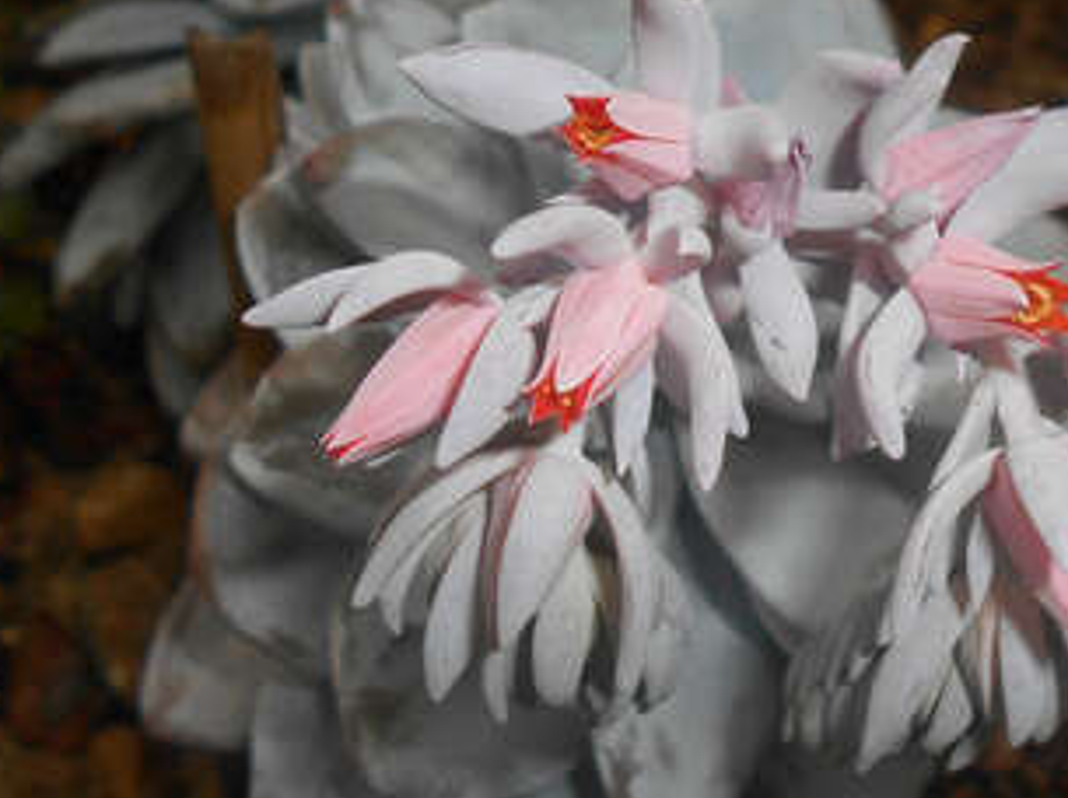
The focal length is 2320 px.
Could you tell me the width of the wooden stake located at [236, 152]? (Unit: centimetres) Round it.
Around 1 cm.
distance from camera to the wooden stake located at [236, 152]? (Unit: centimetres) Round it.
Around 33 cm.
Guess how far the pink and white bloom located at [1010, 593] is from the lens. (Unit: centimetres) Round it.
Around 28 cm.
